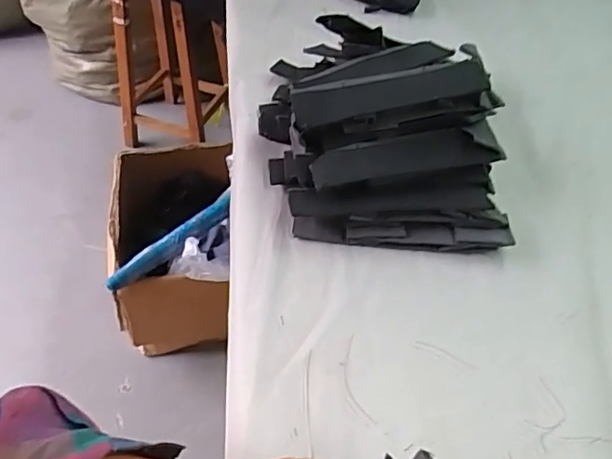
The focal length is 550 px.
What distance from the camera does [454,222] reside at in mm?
500

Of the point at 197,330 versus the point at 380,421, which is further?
the point at 197,330

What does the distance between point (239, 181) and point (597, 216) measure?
13.86 inches

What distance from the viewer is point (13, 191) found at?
1587 millimetres

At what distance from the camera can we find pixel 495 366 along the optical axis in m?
0.430

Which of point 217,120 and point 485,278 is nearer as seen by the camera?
point 485,278

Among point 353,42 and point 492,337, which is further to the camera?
point 353,42

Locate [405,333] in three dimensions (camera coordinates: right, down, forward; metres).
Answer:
(0.082, 0.085, 0.448)

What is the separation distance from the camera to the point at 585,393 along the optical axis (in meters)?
0.416

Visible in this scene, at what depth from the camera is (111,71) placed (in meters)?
1.782

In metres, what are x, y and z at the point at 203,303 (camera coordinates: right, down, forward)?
(-0.203, 0.146, 1.083)

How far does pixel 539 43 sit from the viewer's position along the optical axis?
0.993 m

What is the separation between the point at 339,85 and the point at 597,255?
28.8 centimetres

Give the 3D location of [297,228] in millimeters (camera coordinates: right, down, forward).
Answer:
(-8, -1, 504)

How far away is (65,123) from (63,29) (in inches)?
11.54

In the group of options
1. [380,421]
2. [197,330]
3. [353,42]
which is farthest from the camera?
[197,330]

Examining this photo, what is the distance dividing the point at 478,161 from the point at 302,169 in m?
0.171

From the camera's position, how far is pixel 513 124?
61.7cm

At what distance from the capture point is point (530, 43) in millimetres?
987

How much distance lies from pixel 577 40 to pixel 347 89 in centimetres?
70.9

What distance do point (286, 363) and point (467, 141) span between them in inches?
10.86

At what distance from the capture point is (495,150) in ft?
1.756

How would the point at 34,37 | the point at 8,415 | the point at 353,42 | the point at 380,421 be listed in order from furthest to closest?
the point at 34,37
the point at 353,42
the point at 380,421
the point at 8,415
